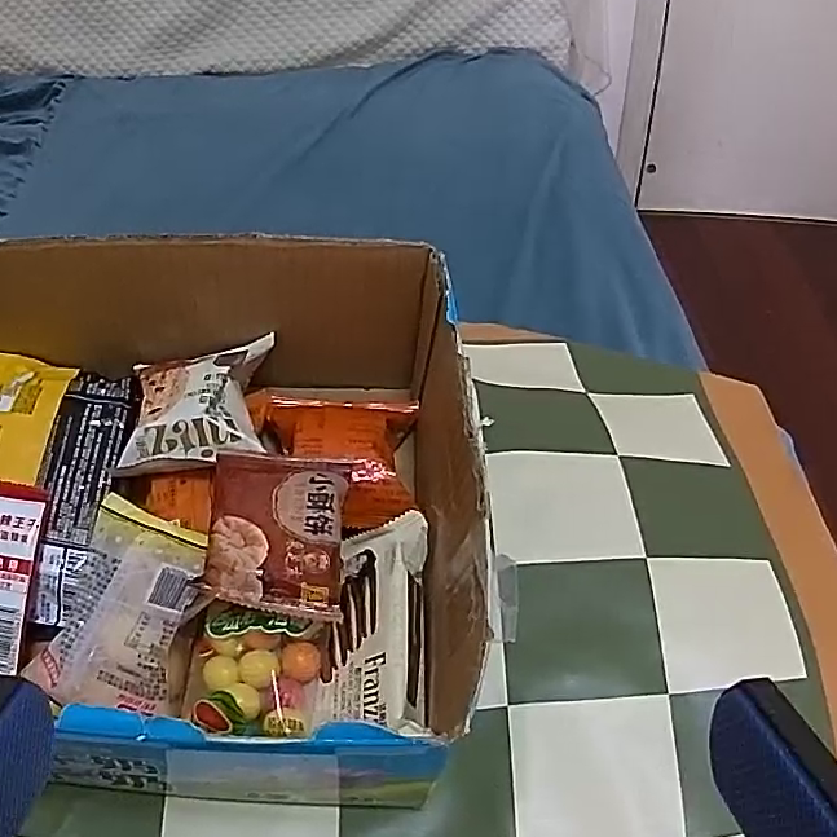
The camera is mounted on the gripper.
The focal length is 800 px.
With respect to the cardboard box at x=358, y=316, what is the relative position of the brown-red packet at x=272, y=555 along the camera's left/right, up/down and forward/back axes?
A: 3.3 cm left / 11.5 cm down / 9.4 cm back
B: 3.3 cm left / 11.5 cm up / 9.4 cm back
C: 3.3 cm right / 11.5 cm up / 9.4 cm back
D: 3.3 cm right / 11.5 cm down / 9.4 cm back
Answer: A
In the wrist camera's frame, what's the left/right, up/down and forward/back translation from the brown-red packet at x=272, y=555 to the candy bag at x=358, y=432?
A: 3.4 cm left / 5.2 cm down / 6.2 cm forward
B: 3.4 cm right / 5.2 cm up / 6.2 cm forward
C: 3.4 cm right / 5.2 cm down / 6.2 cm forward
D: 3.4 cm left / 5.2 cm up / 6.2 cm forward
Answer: B
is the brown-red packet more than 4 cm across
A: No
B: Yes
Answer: B
